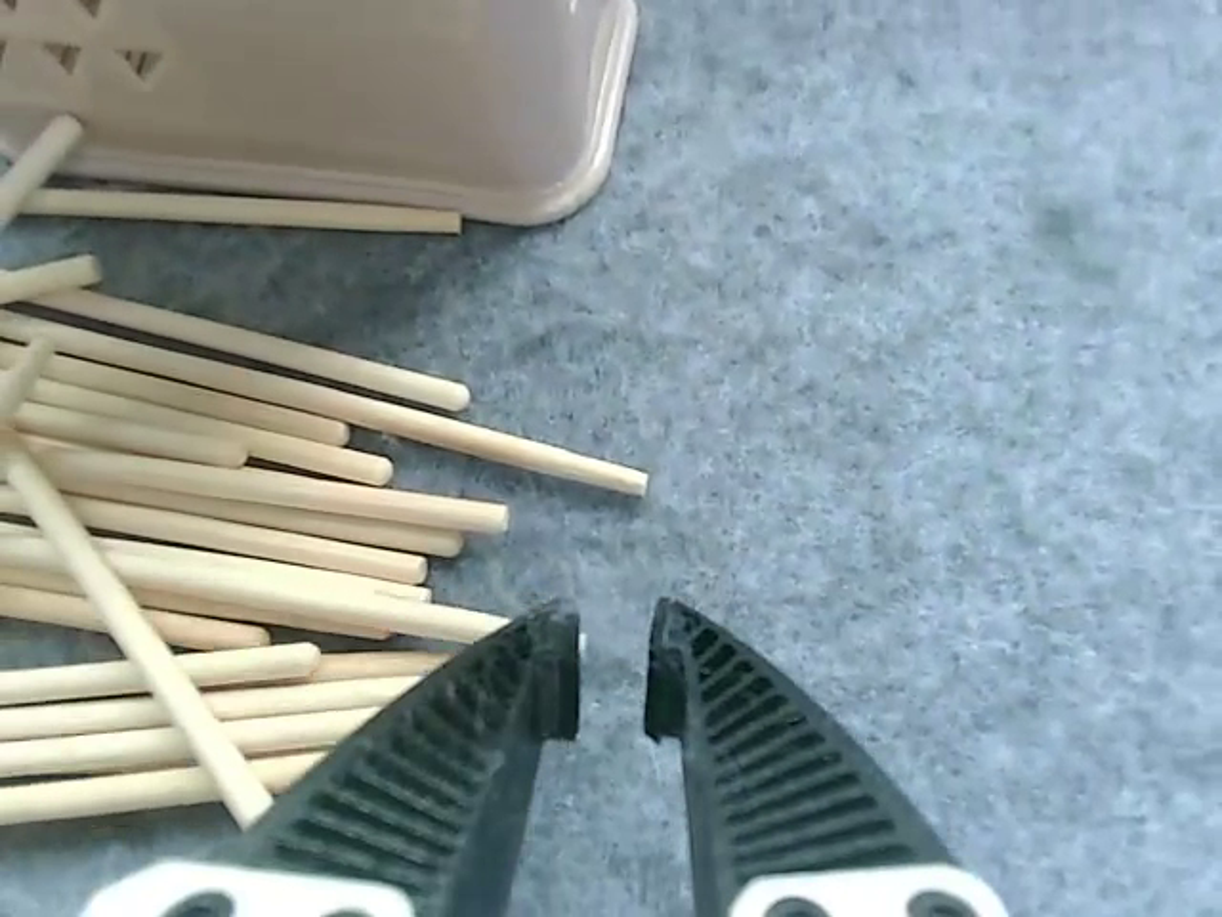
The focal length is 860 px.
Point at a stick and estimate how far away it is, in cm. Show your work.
Location: (388, 381)
Endpoints: (52, 294), (468, 400)
Size in the image = √((468 − 52)² + (400 − 294)²) = 429 px
Real size ≈ 9.0 cm
Depth = focal length × real size ÷ size in the image = 860 × 9.0 ÷ 429 = 18.0 cm
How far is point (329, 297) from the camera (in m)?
0.18
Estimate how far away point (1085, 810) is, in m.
0.14
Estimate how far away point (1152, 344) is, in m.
0.17
